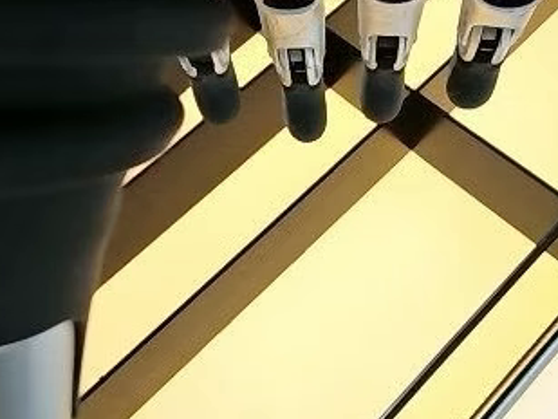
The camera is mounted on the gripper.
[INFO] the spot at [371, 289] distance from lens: 66.1 cm.
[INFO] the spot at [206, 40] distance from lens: 6.7 cm.
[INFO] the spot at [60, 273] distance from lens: 6.4 cm.
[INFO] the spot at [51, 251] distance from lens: 6.2 cm.
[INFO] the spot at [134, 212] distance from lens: 72.1 cm.
